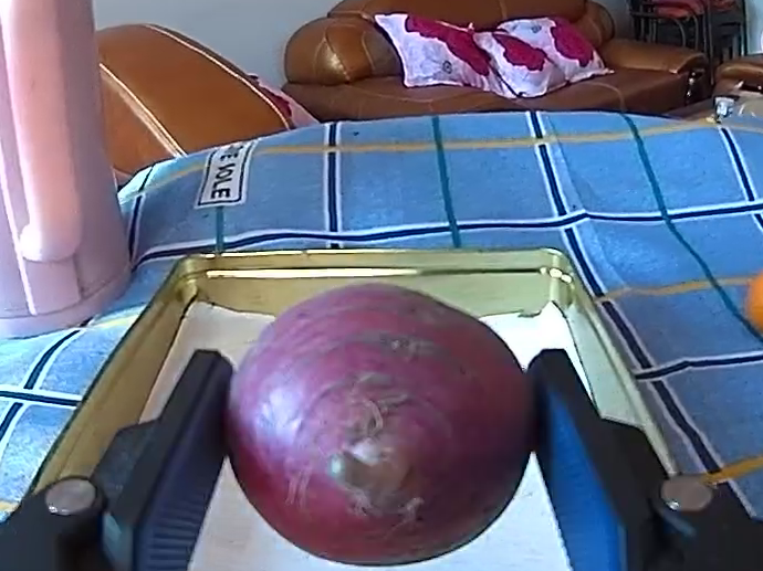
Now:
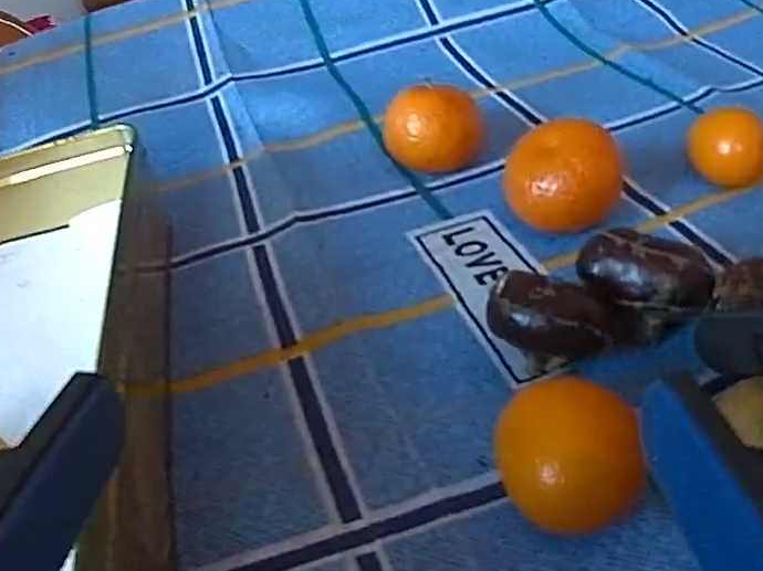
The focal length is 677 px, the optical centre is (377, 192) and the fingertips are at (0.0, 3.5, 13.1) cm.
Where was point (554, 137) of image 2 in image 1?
out of view
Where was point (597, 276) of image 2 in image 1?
out of view
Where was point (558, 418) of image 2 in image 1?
out of view
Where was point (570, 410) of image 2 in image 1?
out of view
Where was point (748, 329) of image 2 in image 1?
out of view
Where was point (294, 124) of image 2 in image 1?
[648, 271]
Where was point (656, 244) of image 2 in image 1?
out of view
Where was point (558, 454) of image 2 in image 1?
out of view
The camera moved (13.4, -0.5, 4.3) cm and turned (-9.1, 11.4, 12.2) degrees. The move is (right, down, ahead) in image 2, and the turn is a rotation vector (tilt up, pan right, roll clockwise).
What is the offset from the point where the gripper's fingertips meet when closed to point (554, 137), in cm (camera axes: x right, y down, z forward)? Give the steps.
In image 1: out of view, so can't triangulate
Estimated depth ≈ 24.9 cm
Right of the camera ≈ 6.7 cm
Down from the camera ≈ -2.1 cm
From the fingertips = (right, down, depth) - fingertips = (6.7, -2.1, 24.9) - (0.0, 3.5, 13.1) = (6.7, -5.6, 11.8) cm
Would the fingertips close on that exact spot? no
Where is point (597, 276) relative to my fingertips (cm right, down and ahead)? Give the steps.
In image 1: out of view, so can't triangulate
Estimated depth ≈ 19.2 cm
Right of the camera ≈ 6.5 cm
Down from the camera ≈ 2.5 cm
From the fingertips = (right, down, depth) - fingertips = (6.5, 2.5, 19.2) - (0.0, 3.5, 13.1) = (6.5, -1.0, 6.1) cm
Would the fingertips close on that exact spot? no
